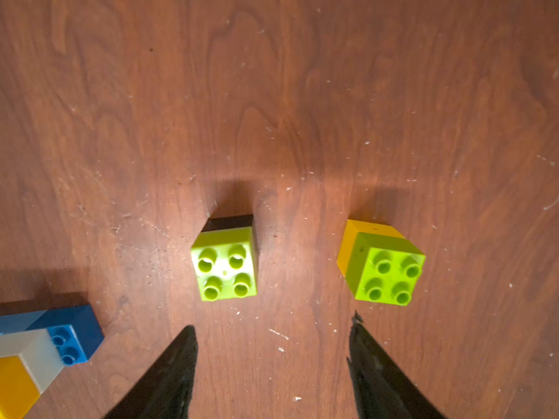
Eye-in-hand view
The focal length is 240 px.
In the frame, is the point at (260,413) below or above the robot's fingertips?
The point at (260,413) appears below the robot's fingertips in the frame.

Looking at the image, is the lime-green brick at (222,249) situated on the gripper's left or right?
For alignment with the lime-green brick at (222,249), the direction of travel is left.

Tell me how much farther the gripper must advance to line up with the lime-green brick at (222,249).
The forward distance from the fingertips along the approach axis to the lime-green brick at (222,249) is 3.8 cm.

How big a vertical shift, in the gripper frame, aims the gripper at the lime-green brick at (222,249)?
Measured in the wrist cam image, the lime-green brick at (222,249)'s vertical distance from the end effector's aim line is 1.5 cm up.

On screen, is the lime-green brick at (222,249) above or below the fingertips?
The lime-green brick at (222,249) appears above the fingertips in the image.

